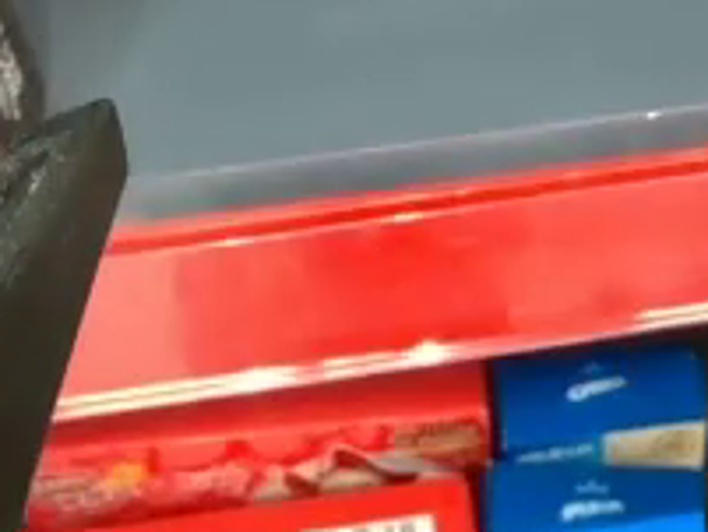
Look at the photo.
Input: If I'm looking through this camera, how far away is point (487, 202) in inches? Number only.
Output: 8.8
Input: point (227, 209) further from lens than point (8, 290)
Yes or no?
Output: yes
Input: How do point (544, 181) and point (420, 523) compare, which is closer to the camera?
Output: point (544, 181)
Input: Between point (8, 290) and point (487, 202), what's the distance in inches? Number only.
Output: 5.3
Input: What's the camera's distance to point (89, 470) in inches? Number only.
Output: 19.6
